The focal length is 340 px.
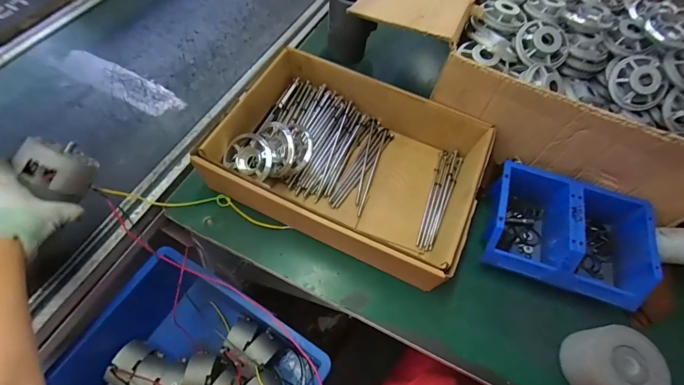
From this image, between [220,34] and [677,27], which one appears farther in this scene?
[220,34]

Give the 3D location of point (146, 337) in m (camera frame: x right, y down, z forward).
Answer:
(-0.370, 0.274, 0.643)

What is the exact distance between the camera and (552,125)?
48.4 centimetres

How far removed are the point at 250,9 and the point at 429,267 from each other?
0.69m

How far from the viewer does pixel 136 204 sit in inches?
20.44

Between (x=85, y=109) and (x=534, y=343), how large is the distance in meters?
0.83

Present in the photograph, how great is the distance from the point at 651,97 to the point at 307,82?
1.730 feet

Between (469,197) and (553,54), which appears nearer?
(469,197)

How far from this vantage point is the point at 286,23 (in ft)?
2.42

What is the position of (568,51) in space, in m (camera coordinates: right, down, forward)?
(0.345, -0.215, 0.516)

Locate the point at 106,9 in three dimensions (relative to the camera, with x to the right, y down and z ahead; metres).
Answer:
(-0.512, -0.398, 0.737)

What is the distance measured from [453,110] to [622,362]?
15.20 inches

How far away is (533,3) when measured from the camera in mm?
558

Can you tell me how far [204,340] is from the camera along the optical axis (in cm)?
66.2

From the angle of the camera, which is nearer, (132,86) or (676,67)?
(676,67)

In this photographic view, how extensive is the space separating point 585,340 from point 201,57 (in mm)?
791

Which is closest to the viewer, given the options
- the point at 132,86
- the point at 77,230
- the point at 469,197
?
the point at 469,197

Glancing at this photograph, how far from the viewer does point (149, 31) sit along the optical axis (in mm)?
723

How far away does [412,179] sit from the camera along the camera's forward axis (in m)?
0.56

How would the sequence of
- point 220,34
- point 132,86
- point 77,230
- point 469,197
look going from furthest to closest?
point 220,34 → point 132,86 → point 77,230 → point 469,197

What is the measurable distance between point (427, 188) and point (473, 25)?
281mm

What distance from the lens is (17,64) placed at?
2.135 feet

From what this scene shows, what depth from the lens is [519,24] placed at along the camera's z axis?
536 millimetres
